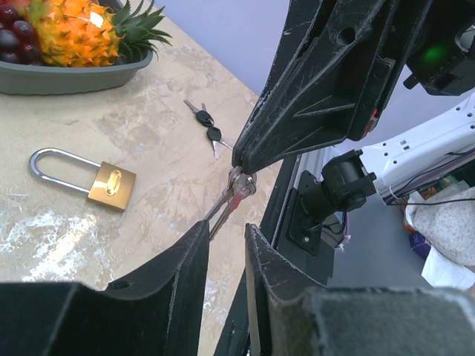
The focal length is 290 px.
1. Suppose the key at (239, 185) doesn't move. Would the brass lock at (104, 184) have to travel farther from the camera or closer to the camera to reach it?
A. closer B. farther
A
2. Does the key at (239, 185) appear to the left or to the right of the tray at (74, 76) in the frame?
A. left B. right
B
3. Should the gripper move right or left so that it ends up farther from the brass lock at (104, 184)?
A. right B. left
A
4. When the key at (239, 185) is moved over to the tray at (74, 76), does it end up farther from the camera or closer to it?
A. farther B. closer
A
